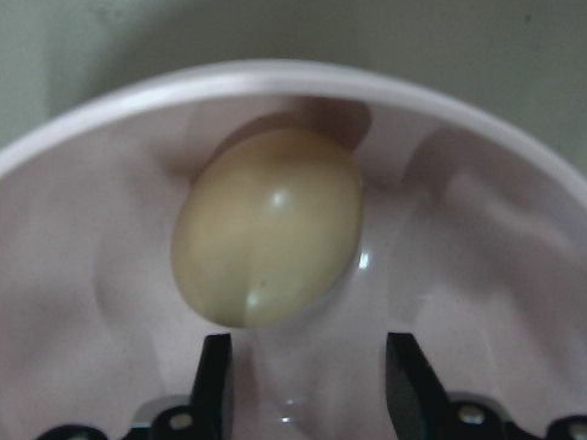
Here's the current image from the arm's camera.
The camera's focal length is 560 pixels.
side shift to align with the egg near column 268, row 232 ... 1 cm left
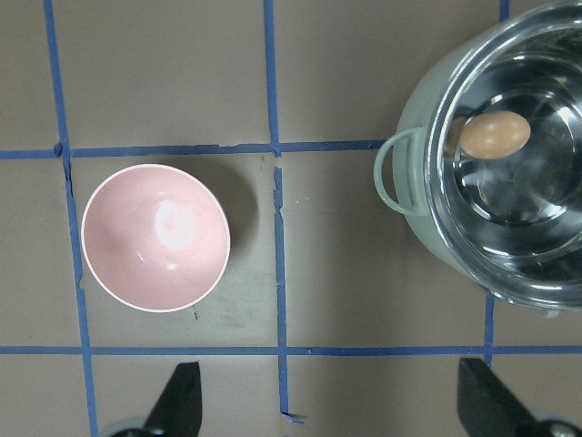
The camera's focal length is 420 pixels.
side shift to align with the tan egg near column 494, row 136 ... 16 cm right
